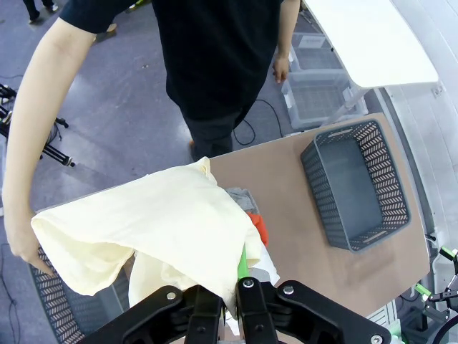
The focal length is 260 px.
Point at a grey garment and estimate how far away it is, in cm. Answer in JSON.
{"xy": [242, 193], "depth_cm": 62.9}
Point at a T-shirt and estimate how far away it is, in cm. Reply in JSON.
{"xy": [218, 42], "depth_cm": 46.7}
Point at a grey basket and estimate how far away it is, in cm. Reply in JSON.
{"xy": [347, 161], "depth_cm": 70.5}
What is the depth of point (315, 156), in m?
0.60
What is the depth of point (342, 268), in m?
0.64
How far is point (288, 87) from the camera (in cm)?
157.6
